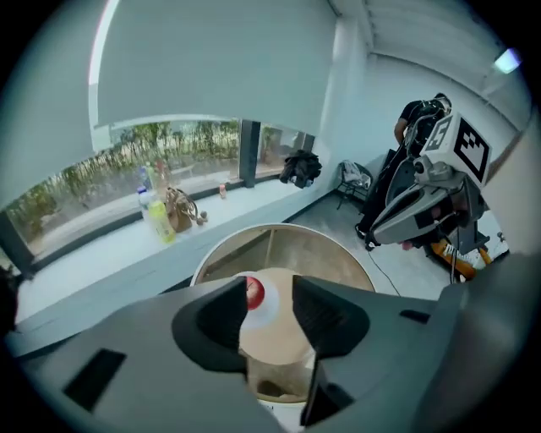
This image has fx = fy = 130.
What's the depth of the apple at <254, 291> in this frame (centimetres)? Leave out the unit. 28.4
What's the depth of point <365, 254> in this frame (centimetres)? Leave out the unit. 119.1
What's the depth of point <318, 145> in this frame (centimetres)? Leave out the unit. 150.0
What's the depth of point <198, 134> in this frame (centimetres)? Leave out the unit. 70.2
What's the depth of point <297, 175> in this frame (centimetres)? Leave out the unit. 129.2
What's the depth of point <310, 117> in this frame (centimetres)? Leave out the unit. 114.4
